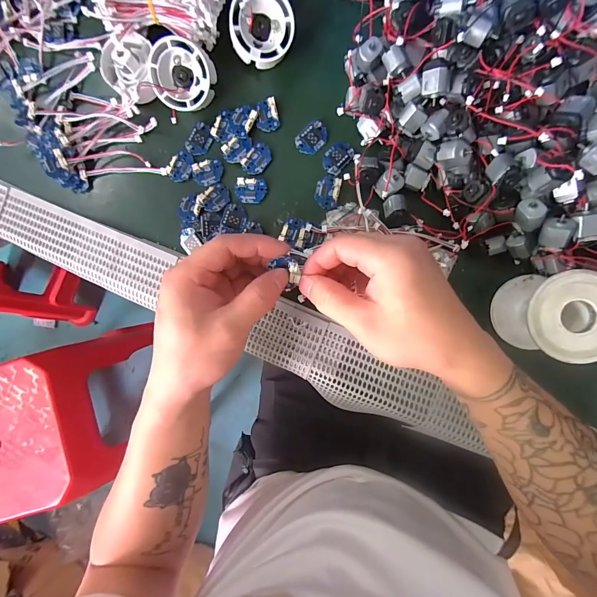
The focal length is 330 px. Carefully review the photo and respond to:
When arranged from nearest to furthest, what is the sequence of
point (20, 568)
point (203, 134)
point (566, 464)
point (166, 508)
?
1. point (566, 464)
2. point (166, 508)
3. point (203, 134)
4. point (20, 568)

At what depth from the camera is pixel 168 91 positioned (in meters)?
0.306

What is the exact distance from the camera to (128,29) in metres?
0.305

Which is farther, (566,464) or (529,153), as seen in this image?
(529,153)

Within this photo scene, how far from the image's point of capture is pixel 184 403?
0.237 m

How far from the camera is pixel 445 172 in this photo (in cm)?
27.1

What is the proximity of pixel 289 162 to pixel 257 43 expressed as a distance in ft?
0.336

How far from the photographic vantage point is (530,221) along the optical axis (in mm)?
246

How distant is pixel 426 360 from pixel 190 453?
0.206 meters

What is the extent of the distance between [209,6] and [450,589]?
0.501 m

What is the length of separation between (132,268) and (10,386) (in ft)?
1.706

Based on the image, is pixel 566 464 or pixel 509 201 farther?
pixel 509 201

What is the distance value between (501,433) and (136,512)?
290mm

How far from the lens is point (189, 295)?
218mm

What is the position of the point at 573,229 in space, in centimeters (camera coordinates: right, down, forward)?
(20.0, -5.0, 24.1)

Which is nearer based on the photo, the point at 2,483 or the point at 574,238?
the point at 574,238

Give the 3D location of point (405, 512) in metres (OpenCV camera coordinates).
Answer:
(0.110, 0.220, 0.337)

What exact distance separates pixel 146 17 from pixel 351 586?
0.509 m

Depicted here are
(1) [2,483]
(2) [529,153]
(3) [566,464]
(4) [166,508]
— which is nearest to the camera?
(3) [566,464]

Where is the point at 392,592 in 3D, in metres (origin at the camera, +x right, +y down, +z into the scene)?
(0.071, 0.221, 0.247)

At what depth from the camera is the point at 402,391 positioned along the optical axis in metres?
0.304

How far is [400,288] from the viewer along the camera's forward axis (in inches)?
7.78

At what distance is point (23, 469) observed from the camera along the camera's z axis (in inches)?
24.93
